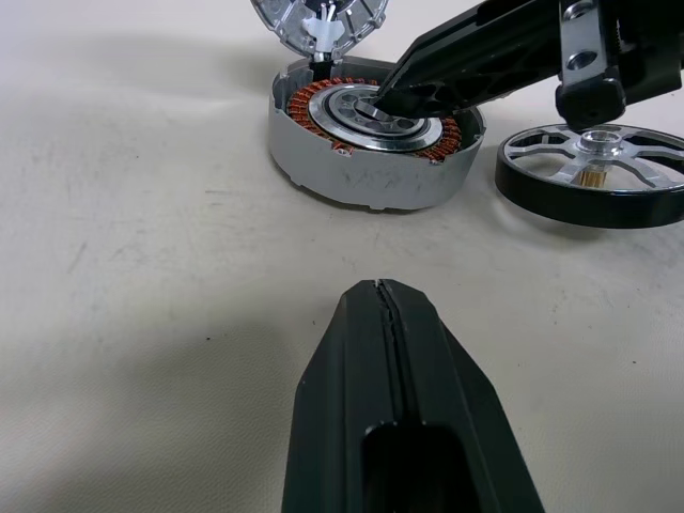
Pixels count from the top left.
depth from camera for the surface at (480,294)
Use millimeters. 153 mm
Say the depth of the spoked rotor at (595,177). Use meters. 0.168 m
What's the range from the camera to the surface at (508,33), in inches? 5.2 in
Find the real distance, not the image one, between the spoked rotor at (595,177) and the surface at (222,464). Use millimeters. 168 mm
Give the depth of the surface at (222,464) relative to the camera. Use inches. 4.0 in
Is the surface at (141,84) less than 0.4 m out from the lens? Yes
